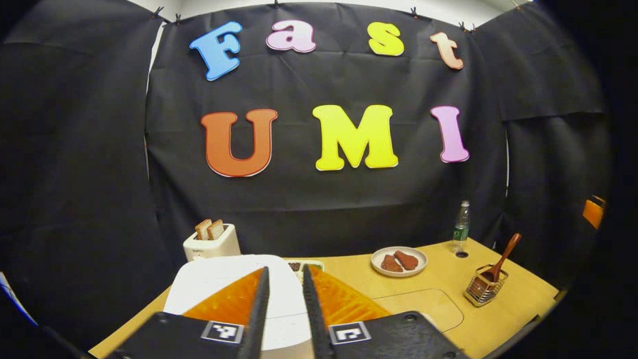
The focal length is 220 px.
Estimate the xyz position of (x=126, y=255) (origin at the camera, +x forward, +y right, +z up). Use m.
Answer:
(0.518, -0.697, -0.335)

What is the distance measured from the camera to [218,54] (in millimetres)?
703

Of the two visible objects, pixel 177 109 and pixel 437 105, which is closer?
pixel 177 109

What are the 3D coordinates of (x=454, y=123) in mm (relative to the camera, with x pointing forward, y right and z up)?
(787, 600, 266)

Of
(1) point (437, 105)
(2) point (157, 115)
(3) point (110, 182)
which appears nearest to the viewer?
(3) point (110, 182)

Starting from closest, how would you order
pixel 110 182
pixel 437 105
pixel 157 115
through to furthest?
pixel 110 182
pixel 157 115
pixel 437 105

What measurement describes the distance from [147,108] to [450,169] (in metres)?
1.328

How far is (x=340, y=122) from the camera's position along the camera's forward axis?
794mm

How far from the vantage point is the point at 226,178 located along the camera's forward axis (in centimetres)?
76.2

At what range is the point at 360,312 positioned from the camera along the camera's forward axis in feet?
0.256

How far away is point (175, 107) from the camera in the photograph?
0.700 metres

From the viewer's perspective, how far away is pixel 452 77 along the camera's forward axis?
77.2 centimetres

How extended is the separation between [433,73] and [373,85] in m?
0.318

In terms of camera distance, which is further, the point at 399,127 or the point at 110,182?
the point at 399,127

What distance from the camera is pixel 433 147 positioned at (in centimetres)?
80.3

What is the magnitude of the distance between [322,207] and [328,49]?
73.1 cm

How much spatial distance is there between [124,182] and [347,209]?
0.862 meters

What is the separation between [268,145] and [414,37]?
0.924m

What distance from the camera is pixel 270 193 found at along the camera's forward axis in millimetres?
791

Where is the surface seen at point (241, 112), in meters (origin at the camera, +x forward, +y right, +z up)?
(0.753, -0.290, 0.292)

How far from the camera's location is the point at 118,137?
0.521 m

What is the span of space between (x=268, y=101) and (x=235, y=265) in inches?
25.70
